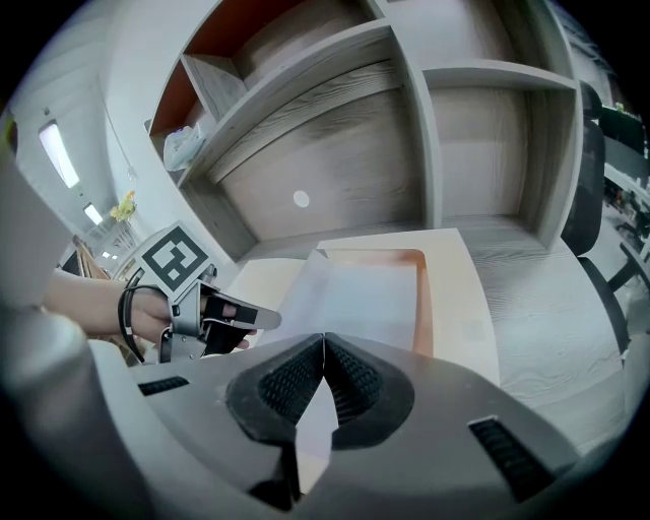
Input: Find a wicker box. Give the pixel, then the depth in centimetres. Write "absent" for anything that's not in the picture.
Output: absent
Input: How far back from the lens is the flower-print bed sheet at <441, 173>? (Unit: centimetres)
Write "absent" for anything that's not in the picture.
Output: absent
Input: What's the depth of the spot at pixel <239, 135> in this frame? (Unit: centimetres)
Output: 28.2 centimetres.
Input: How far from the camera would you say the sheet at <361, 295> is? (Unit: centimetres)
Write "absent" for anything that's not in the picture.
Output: 24.6 centimetres.
